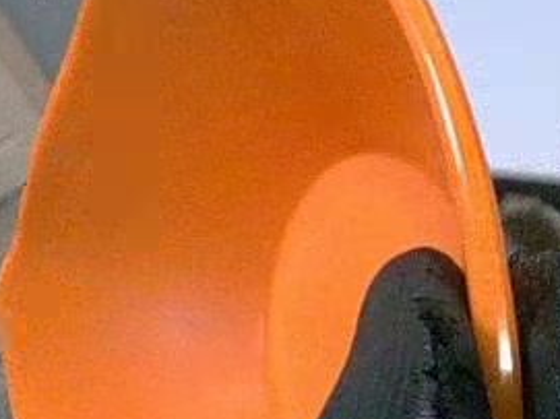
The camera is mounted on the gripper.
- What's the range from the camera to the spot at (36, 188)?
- About 205 millimeters.
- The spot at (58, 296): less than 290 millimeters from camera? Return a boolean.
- True
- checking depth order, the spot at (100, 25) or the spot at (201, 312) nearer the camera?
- The spot at (100, 25).
